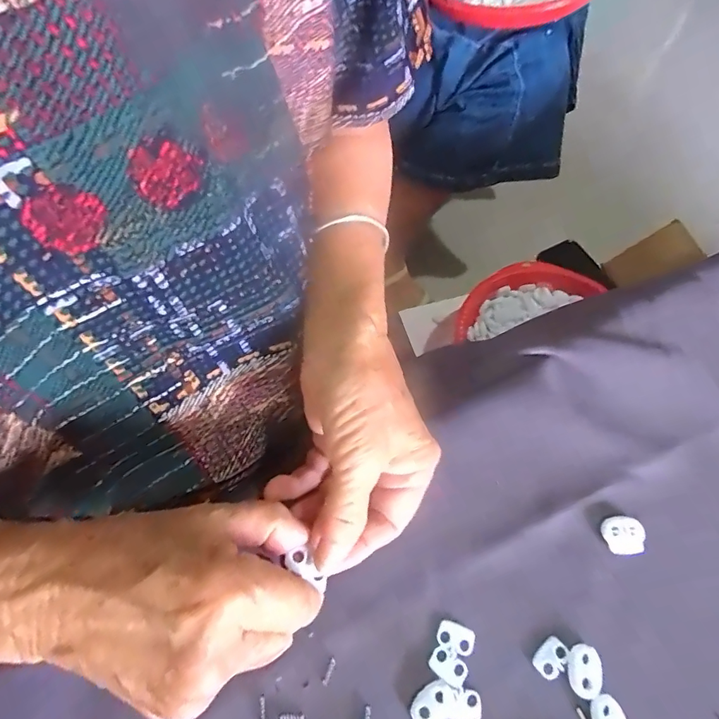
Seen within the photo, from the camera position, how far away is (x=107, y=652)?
0.163 metres

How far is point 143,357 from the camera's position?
22.2 cm

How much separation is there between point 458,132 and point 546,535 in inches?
22.30

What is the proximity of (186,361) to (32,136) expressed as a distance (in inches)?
4.77

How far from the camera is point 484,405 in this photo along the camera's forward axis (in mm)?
310

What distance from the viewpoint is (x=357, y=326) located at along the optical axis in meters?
0.229

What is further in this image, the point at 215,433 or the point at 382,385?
the point at 215,433

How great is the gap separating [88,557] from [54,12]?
173 mm

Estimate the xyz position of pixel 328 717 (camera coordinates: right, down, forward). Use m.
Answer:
(-0.015, 0.172, 0.222)

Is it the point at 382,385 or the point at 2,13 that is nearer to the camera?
the point at 2,13

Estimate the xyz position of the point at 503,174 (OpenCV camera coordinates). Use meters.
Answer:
(0.218, -0.281, 0.699)

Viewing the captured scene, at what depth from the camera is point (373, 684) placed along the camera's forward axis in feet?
0.743

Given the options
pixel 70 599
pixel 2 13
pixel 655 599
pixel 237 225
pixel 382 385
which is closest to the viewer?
pixel 2 13

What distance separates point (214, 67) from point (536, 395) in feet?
0.819

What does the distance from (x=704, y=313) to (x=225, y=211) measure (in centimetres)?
32.8

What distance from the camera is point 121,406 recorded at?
0.232 m

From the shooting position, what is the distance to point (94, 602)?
0.161m

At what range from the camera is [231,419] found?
0.934ft

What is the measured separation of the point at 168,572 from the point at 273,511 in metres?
0.056

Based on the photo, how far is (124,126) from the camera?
152 millimetres

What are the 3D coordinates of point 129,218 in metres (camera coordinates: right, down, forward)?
(-0.085, -0.052, 0.170)

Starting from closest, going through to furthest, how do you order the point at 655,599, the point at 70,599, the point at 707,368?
the point at 70,599, the point at 655,599, the point at 707,368

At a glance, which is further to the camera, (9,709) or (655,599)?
(655,599)
